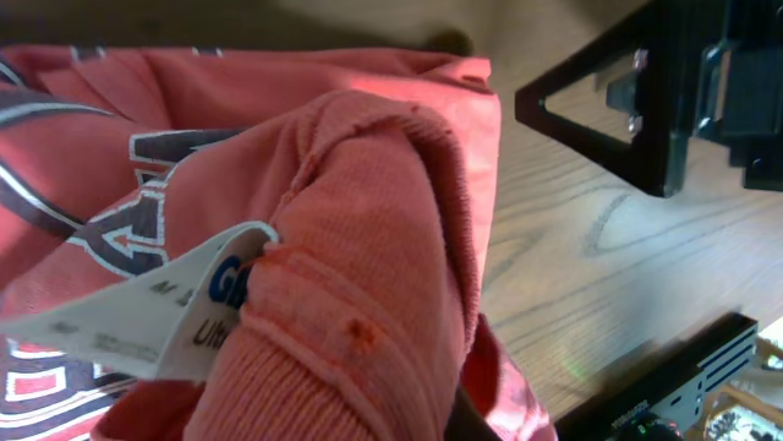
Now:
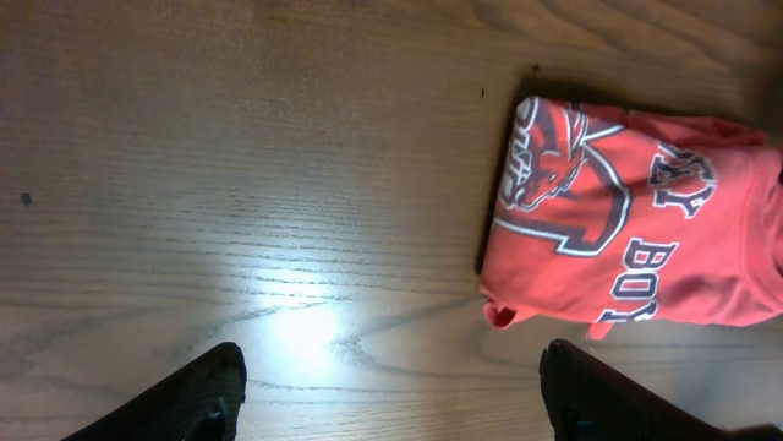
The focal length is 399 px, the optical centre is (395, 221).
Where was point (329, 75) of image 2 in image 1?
out of view
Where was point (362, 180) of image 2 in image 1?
out of view
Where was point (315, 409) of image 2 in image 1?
out of view
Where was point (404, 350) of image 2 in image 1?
out of view
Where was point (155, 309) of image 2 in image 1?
out of view
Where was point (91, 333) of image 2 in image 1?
out of view
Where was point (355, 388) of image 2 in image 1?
out of view
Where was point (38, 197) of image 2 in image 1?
out of view
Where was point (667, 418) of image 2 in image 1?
on the gripper
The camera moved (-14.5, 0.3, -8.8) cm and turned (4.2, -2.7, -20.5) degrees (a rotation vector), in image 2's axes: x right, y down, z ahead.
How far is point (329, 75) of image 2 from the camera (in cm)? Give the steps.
In image 1: out of view, so can't triangulate
Estimated depth ≈ 21.9 cm
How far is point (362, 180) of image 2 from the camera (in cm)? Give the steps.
In image 1: out of view, so can't triangulate
Estimated depth ≈ 24.5 cm
